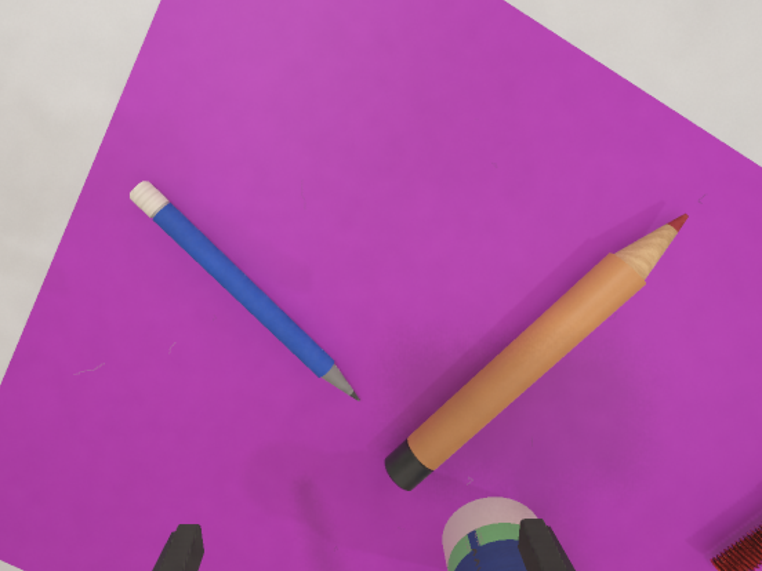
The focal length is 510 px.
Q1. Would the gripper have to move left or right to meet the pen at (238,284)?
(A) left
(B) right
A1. A

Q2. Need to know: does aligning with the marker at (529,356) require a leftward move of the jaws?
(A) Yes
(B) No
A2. B

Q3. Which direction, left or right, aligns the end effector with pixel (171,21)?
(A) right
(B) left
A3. B

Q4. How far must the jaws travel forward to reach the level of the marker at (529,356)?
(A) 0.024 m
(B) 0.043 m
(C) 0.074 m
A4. C

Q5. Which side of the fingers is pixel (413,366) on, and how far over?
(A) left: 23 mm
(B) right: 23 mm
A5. B

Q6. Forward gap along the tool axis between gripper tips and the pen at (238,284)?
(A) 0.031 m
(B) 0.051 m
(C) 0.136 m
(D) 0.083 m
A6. D

